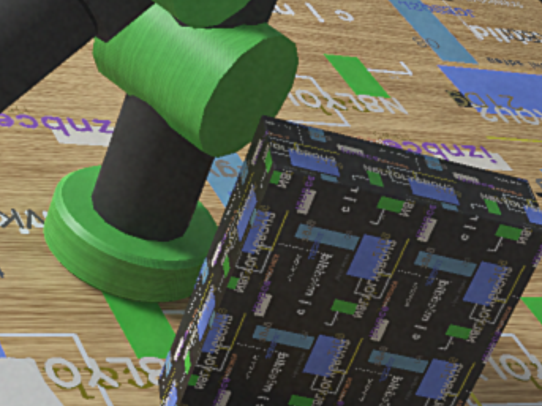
the camera and the box at (x=350, y=299) more than 2 m apart? -> no
the camera and point (x=261, y=340) more than 0.6 m apart? -> yes
the camera and point (x=21, y=281) more than 2 m apart? -> no
the camera and point (x=500, y=323) more than 0.8 m apart? -> yes
the camera and point (x=125, y=226) more than 0.5 m apart? -> yes
the camera and point (x=433, y=370) more than 0.61 m apart? -> yes
